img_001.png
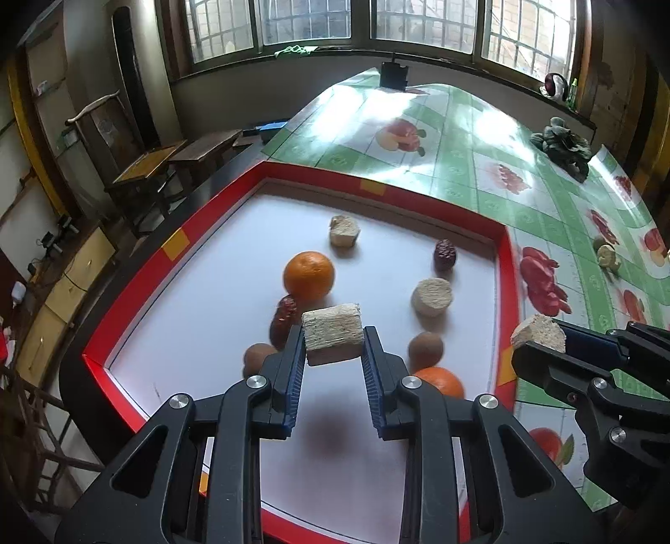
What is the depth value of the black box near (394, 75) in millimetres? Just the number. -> 412
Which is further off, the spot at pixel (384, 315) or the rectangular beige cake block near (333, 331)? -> spot at pixel (384, 315)
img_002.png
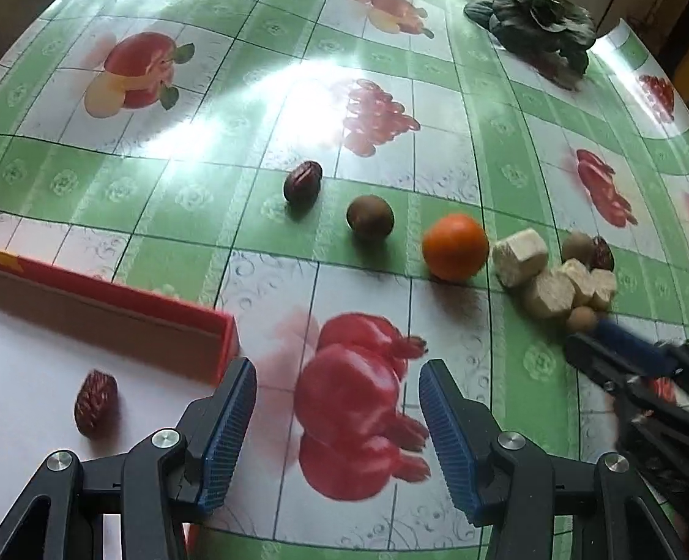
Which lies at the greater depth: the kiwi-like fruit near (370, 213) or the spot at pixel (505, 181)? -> spot at pixel (505, 181)
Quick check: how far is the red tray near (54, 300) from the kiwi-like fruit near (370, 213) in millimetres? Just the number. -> 175
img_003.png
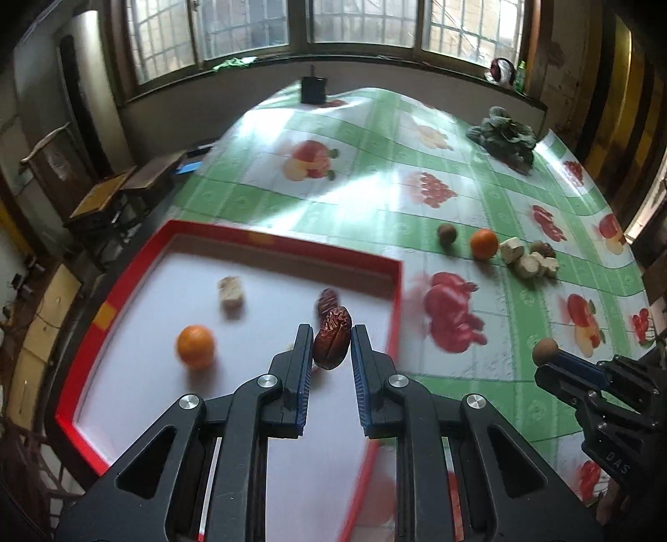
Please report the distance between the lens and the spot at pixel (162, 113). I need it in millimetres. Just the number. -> 1161
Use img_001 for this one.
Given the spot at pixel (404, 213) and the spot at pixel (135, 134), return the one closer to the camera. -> spot at pixel (404, 213)
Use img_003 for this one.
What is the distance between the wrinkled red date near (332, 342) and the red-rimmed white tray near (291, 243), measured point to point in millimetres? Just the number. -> 145
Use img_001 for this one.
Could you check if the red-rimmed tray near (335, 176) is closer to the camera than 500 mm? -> Yes.
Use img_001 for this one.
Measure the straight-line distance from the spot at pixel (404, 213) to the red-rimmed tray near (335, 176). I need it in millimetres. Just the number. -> 78
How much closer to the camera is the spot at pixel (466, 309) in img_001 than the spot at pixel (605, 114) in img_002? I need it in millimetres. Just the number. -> 180
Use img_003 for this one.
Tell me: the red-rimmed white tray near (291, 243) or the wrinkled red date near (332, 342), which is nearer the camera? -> wrinkled red date
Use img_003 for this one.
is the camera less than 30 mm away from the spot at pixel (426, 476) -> No.
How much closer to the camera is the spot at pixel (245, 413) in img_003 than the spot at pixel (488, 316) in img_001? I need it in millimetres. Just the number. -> 105
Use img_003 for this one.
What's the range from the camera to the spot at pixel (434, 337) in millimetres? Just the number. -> 207
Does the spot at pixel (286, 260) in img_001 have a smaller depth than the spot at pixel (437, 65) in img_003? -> Yes.
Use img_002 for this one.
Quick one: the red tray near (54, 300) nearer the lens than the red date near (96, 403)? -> No.
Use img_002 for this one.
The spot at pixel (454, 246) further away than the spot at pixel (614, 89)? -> No.
